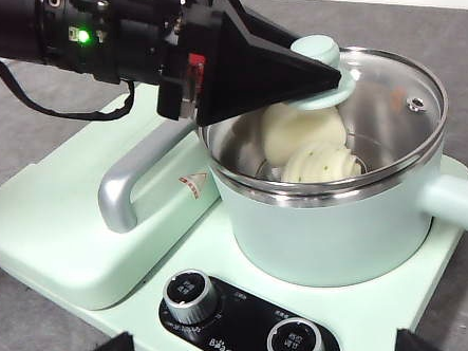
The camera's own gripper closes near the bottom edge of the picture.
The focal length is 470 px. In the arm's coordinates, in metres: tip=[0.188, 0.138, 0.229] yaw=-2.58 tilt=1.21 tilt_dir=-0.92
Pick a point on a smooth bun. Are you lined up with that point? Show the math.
Smooth bun: at (283, 127)
Where the gripper would land if lowered straight down: below the image
Gap right in the image ≈ -0.003 m
Gap up in the image ≈ 0.235 m
Image right, in the arm's axes = (cos(yaw), sin(yaw)) = (cos(-2.58), sin(-2.58)) = (-0.846, -0.533)
Image up, in the arm's axes = (-sin(yaw), cos(yaw)) = (0.533, -0.846)
Move = gap right × image right + gap up × image up = -0.003 × (-0.846, -0.533) + 0.235 × (0.533, -0.846) = (0.128, -0.197) m
Goal = tip + move = (0.188, 0.138) + (0.128, -0.197) = (0.316, -0.059) m
Distance to move = √(0.128² + (-0.197)²) = 0.235 m
Lined up (within 0.02 m)? 0.235 ≥ 0.02, so no
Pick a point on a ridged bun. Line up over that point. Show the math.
Ridged bun: at (319, 165)
Where the gripper would land if lowered straight down: below the image
Gap right in the image ≈ 0.018 m
Gap up in the image ≈ 0.194 m
Image right, in the arm's axes = (cos(yaw), sin(yaw)) = (cos(-2.58), sin(-2.58)) = (-0.846, -0.533)
Image up, in the arm's axes = (-sin(yaw), cos(yaw)) = (0.533, -0.846)
Move = gap right × image right + gap up × image up = 0.018 × (-0.846, -0.533) + 0.194 × (0.533, -0.846) = (0.088, -0.174) m
Goal = tip + move = (0.188, 0.138) + (0.088, -0.174) = (0.276, -0.036) m
Distance to move = √(0.088² + (-0.174)²) = 0.195 m
Lined up before moving (within 0.02 m)? 0.195 ≥ 0.02, so no
